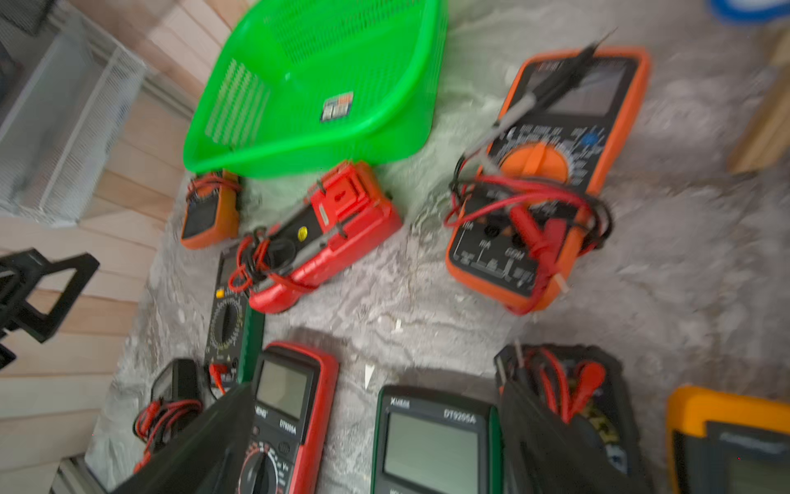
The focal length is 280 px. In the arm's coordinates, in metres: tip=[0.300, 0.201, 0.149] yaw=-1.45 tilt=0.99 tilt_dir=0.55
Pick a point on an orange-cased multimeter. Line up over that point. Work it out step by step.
Orange-cased multimeter: at (563, 143)
Spot straight below the gripper: (481, 385)
Gap right in the image ≈ 0.083 m
Gap up in the image ≈ 0.143 m
Image right, in the arm's axes = (cos(yaw), sin(yaw)) = (cos(-1.45), sin(-1.45)) = (0.121, -0.993)
Image up, in the arm's axes = (-sin(yaw), cos(yaw)) = (0.993, 0.121)
Move = gap right · image right + gap up · image up = 0.083 · (0.121, -0.993) + 0.143 · (0.993, 0.121) = (0.152, -0.065) m
New position = tip + move = (0.300, 0.201) + (0.152, -0.065) = (0.452, 0.136) m
Length of the move = √(0.152² + (-0.065)²) = 0.165 m
Lined up before moving (within 0.02 m)? 0.165 ≥ 0.02, so no
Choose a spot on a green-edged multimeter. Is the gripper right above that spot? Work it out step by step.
Green-edged multimeter: at (437, 443)
Spot straight below the gripper: (481, 385)
Gap right in the image ≈ -0.027 m
Gap up in the image ≈ -0.033 m
Image right, in the arm's axes = (cos(yaw), sin(yaw)) = (cos(-1.45), sin(-1.45)) = (0.121, -0.993)
Image up, in the arm's axes = (-sin(yaw), cos(yaw)) = (0.993, 0.121)
Move = gap right · image right + gap up · image up = -0.027 · (0.121, -0.993) + (-0.033) · (0.993, 0.121) = (-0.036, 0.023) m
New position = tip + move = (0.300, 0.201) + (-0.036, 0.023) = (0.264, 0.224) m
Length of the move = √((-0.036)² + 0.023²) = 0.043 m
Lined up (within 0.02 m)? 0.043 ≥ 0.02, so no
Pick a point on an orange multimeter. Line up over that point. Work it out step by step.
Orange multimeter: at (212, 192)
Spot straight below the gripper: (481, 385)
Gap right in the image ≈ -0.365 m
Gap up in the image ≈ 0.244 m
Image right, in the arm's axes = (cos(yaw), sin(yaw)) = (cos(-1.45), sin(-1.45)) = (0.121, -0.993)
Image up, in the arm's axes = (-sin(yaw), cos(yaw)) = (0.993, 0.121)
Move = gap right · image right + gap up · image up = -0.365 · (0.121, -0.993) + 0.244 · (0.993, 0.121) = (0.198, 0.392) m
New position = tip + move = (0.300, 0.201) + (0.198, 0.392) = (0.498, 0.593) m
Length of the move = √(0.198² + 0.392²) = 0.439 m
Lined up before moving (within 0.02 m)? 0.439 ≥ 0.02, so no
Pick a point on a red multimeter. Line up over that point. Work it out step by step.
Red multimeter: at (294, 379)
Spot straight below the gripper: (481, 385)
Gap right in the image ≈ -0.159 m
Gap up in the image ≈ 0.000 m
Image right, in the arm's axes = (cos(yaw), sin(yaw)) = (cos(-1.45), sin(-1.45)) = (0.121, -0.993)
Image up, in the arm's axes = (-sin(yaw), cos(yaw)) = (0.993, 0.121)
Move = gap right · image right + gap up · image up = -0.159 · (0.121, -0.993) + 0.000 · (0.993, 0.121) = (-0.019, 0.158) m
New position = tip + move = (0.300, 0.201) + (-0.019, 0.158) = (0.281, 0.359) m
Length of the move = √((-0.019)² + 0.158²) = 0.159 m
Lined up before moving (within 0.02 m)? 0.159 ≥ 0.02, so no
